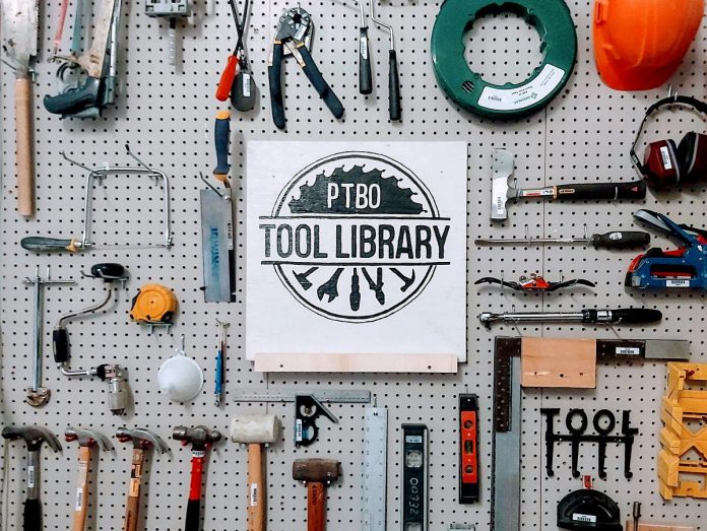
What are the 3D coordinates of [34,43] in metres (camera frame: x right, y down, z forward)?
(-0.83, -0.57, 1.32)

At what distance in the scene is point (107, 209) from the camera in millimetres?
1359

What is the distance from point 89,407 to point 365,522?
0.80 metres

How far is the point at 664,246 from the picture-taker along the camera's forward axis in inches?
52.1

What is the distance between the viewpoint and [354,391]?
4.43ft

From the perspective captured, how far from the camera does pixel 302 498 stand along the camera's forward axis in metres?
1.36

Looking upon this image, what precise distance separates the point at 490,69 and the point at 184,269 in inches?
37.5

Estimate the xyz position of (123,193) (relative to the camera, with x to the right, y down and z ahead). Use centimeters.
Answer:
(-61, -19, 136)

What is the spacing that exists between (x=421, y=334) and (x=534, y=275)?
333 mm

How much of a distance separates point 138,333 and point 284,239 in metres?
0.47

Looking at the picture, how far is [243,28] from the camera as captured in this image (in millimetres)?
1318

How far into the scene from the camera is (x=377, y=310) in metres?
1.34

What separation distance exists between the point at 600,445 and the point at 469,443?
342 mm

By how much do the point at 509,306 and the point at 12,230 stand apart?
4.39 feet

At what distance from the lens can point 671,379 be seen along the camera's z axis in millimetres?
1300

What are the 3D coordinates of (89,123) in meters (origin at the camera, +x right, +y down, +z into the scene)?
(-0.70, -0.38, 1.35)

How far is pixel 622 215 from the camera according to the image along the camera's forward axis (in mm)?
1327

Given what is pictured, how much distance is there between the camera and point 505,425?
132 centimetres
